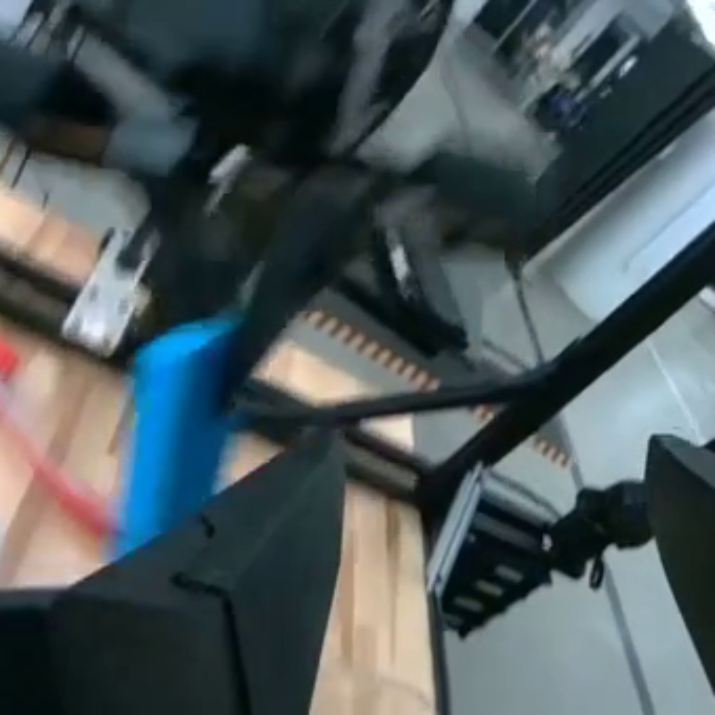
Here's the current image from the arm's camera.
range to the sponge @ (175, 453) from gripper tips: 12.5 centimetres.
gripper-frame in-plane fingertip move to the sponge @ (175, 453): 8.8 centimetres left and 4.2 centimetres down.
